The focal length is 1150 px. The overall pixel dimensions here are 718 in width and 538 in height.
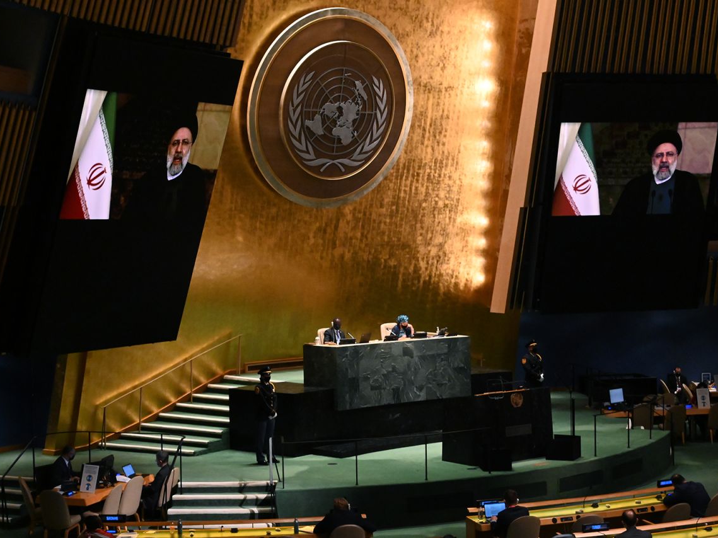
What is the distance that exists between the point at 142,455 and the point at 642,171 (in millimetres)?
9294

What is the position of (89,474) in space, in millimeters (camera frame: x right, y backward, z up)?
(-3148, -13435, -2400)

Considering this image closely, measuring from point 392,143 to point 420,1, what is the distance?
2.45m

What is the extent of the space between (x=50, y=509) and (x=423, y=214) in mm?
9654

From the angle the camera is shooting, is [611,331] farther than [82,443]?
Yes

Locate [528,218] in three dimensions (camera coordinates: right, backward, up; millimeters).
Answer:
(2835, -19176, 849)

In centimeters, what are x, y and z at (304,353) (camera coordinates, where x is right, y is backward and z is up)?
(-81, -1697, -124)

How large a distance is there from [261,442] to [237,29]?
5.67 metres

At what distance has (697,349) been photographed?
2445cm

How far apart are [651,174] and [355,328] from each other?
5806mm

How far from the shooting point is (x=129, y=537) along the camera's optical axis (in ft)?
36.1

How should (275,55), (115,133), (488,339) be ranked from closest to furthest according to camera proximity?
1. (115,133)
2. (275,55)
3. (488,339)

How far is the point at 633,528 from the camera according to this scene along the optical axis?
10412mm

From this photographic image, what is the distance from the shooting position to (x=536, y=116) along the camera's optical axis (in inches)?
730

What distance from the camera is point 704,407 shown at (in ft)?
63.4

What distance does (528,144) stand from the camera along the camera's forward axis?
61.5 feet

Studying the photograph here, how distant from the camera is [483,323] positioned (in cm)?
2199

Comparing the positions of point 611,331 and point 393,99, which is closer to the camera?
point 393,99

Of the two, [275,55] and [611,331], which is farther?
[611,331]

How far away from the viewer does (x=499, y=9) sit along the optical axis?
20084 millimetres

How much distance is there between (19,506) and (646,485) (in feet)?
28.7

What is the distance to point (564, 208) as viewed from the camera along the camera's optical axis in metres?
18.7

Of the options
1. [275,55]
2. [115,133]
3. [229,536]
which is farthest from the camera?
[275,55]
